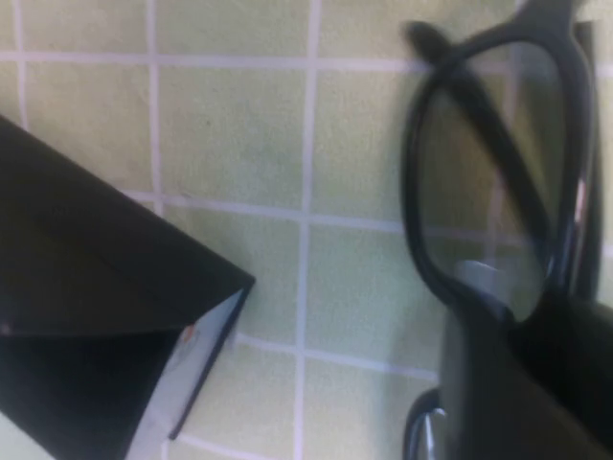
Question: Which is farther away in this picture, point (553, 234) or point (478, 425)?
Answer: Point (553, 234).

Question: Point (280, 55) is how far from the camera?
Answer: 16.4cm.

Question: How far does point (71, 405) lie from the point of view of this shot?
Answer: 16.4cm.

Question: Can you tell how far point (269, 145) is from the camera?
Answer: 17.1cm.

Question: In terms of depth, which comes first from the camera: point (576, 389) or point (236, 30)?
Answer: Point (576, 389).

